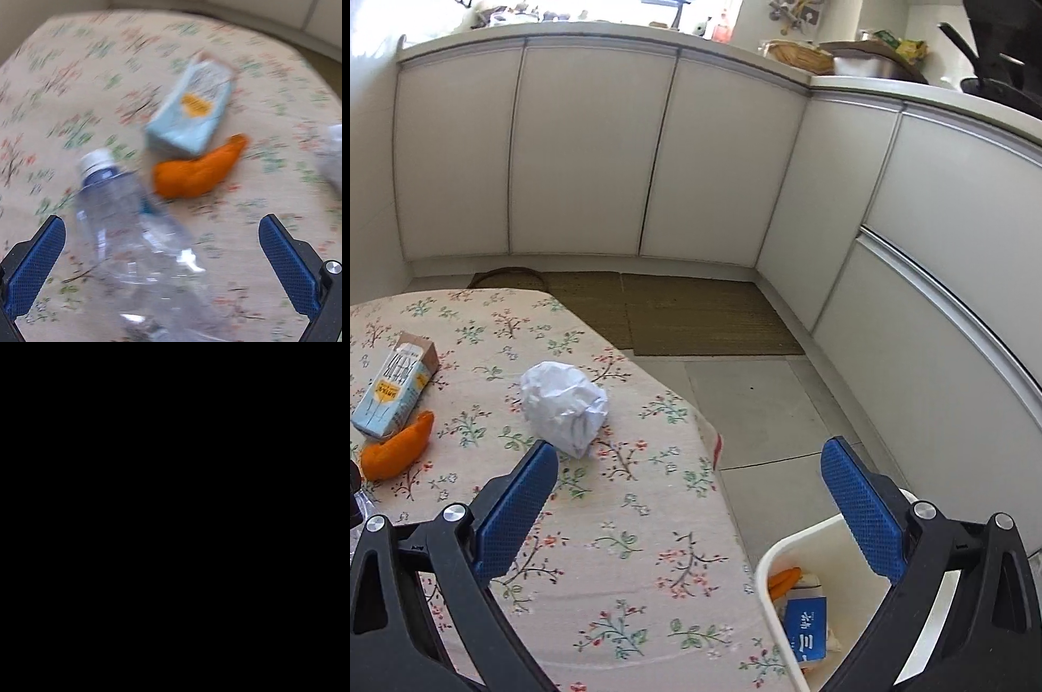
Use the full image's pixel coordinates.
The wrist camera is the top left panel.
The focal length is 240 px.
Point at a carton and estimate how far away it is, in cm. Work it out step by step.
Position in the image: (191, 108)
Endpoints: (168, 94), (219, 121)
Apparent size = √((219 - 168)² + (121 - 94)²) = 58 px
True size ≈ 5.2 cm
Depth = focal length · true size / apparent size = 240 · 5.2 / 58 = 21.5 cm
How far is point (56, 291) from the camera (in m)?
0.156
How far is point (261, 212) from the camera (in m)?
0.200
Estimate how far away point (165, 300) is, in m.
0.160
